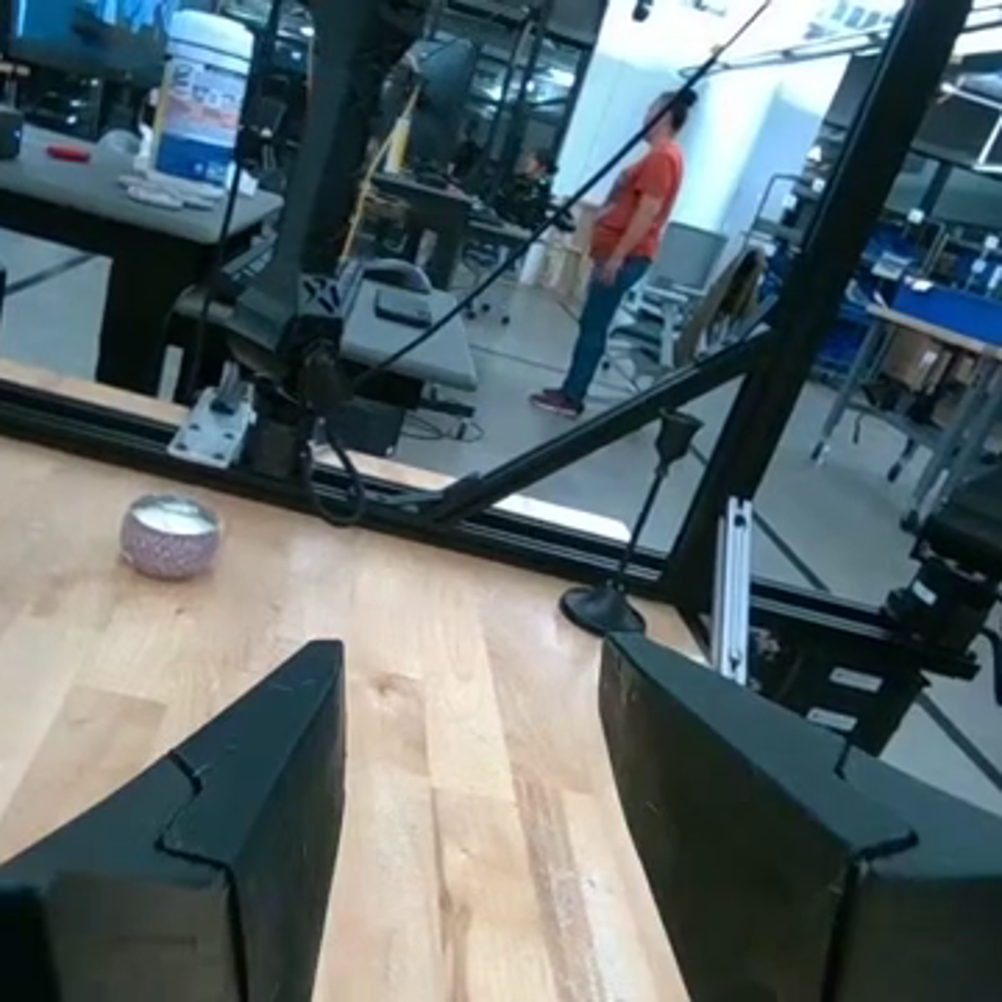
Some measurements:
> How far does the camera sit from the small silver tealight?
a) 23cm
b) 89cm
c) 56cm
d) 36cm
c
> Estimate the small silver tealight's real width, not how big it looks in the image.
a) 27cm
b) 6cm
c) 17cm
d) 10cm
b
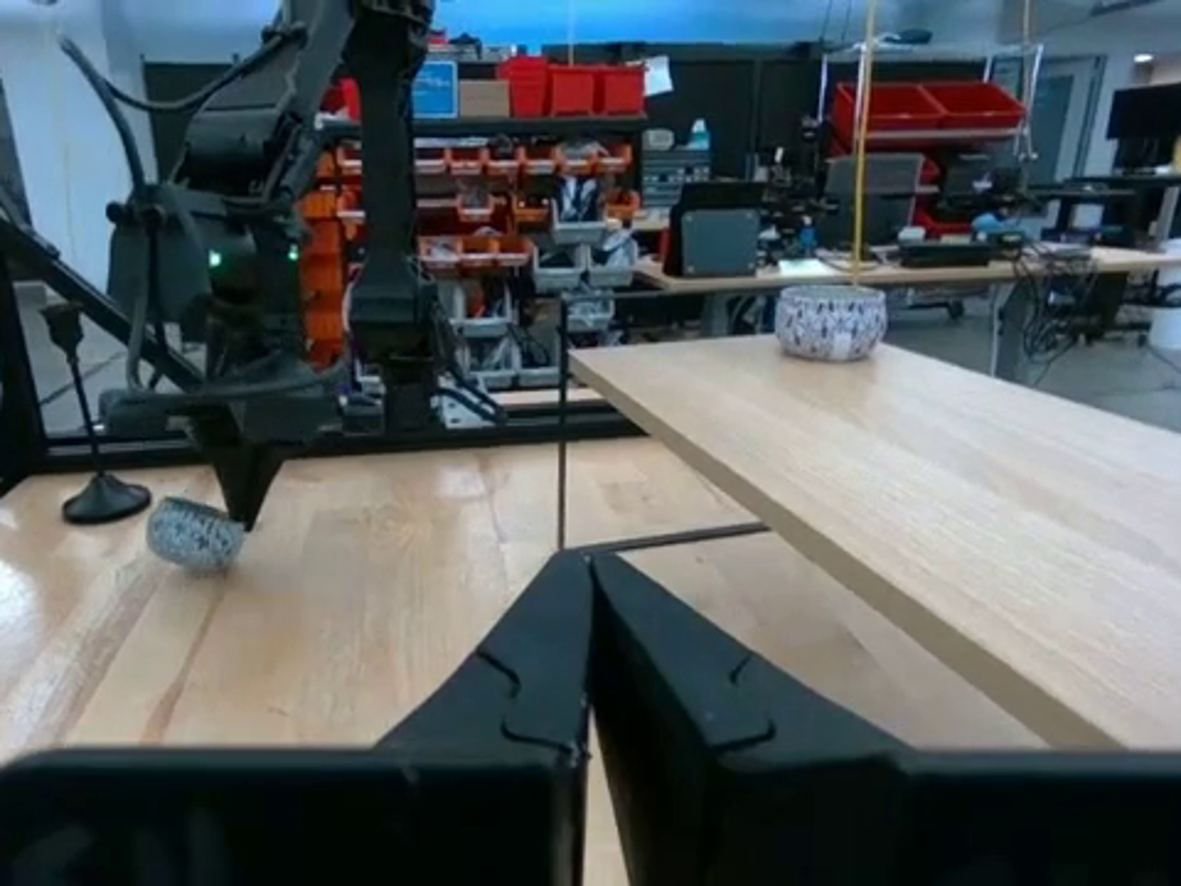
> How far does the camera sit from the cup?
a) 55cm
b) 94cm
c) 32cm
a
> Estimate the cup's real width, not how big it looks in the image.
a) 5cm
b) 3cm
a
